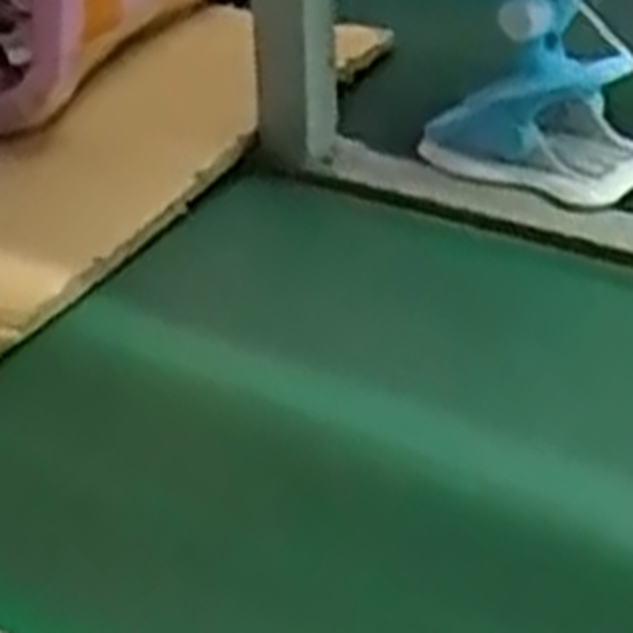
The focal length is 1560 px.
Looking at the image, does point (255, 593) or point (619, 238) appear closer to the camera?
point (255, 593)

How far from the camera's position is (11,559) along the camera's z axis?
0.748 m

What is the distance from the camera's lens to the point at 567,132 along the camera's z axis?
92.7cm

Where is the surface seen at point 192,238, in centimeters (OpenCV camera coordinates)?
(-7.0, -4.4, 87.6)

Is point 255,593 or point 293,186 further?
point 293,186

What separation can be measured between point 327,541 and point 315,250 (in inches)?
6.68

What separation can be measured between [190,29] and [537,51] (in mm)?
303

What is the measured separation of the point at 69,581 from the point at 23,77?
0.343 meters

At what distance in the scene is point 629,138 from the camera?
0.932m

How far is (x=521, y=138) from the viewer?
0.905 m

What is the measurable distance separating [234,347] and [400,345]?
8.7 centimetres

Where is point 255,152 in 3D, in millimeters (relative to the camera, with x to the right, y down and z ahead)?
(-38, -101, 953)

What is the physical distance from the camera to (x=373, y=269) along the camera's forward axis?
857 millimetres

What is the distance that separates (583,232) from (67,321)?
11.49 inches

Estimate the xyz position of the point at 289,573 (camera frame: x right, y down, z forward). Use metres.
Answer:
(-0.014, 0.125, 0.774)

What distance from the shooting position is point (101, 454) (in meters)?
0.784

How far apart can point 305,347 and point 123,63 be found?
1.010ft

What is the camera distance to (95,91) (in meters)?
1.010

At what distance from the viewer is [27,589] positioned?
74.5cm

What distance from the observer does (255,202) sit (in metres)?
0.893
